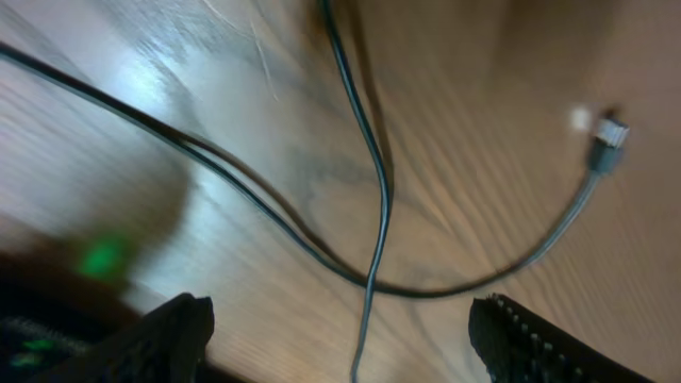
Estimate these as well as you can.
Work out where to send the fingers, relative to themselves, to reach the silver-tipped plug located at (x=608, y=139). Answer in centimeters.
Right 15.1 cm; up 1.3 cm; forward 11.7 cm.
